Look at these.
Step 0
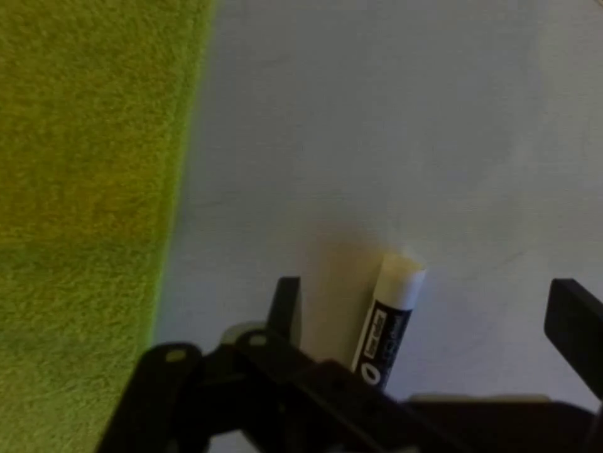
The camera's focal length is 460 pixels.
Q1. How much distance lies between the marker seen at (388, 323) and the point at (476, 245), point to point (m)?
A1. ~0.055 meters

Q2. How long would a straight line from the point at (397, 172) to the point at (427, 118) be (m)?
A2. Roughly 0.024 meters.

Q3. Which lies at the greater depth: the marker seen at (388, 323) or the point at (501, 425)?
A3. The marker seen at (388, 323).

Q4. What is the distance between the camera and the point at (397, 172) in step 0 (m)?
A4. The point at (397, 172) in step 0 sits about 0.186 meters away.

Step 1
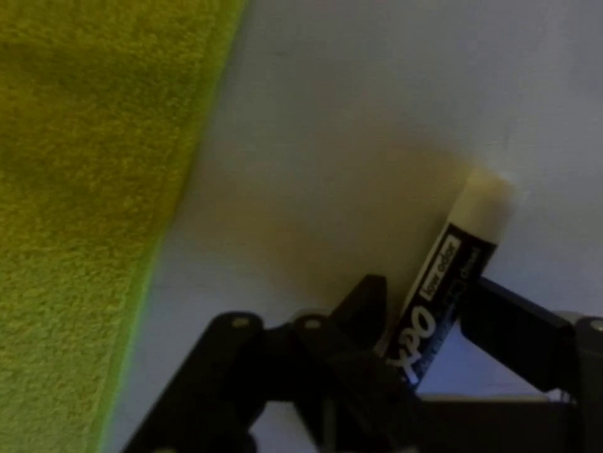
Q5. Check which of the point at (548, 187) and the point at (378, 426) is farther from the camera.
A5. The point at (548, 187) sits farther back.

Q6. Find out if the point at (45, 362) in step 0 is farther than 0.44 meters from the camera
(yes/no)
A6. No.

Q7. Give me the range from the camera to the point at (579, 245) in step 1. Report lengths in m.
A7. 0.148 meters or so.

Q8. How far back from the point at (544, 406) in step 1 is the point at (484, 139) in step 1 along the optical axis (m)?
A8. Looks like 0.058 meters.

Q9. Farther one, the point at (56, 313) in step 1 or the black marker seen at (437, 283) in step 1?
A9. The point at (56, 313) in step 1 is deeper.

